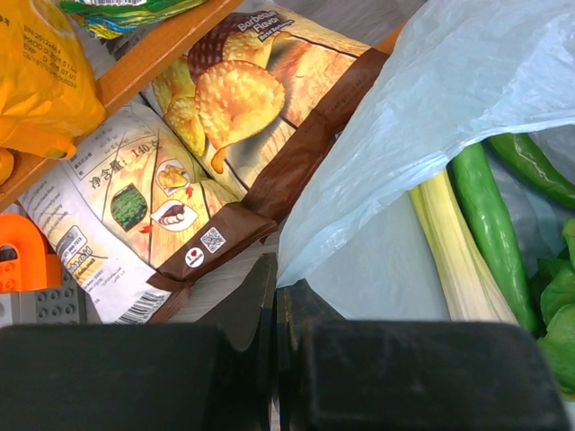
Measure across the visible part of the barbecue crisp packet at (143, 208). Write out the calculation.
Physical size ≈ 12.9 cm
Endpoints: (64, 265), (200, 167)
Apparent size = √((200 − 64)² + (265 − 167)²) = 168 px
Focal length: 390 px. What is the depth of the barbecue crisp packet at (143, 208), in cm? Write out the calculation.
Depth = focal length × physical size / apparent size = 390 × 12.9 / 168 = 29.9 cm
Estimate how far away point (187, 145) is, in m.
0.326
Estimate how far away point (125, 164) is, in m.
0.276
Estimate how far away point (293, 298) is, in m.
0.098
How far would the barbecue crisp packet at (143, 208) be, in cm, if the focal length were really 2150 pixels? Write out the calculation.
Depth = focal length × physical size / apparent size = 2150 × 12.9 / 168 = 165.1 cm
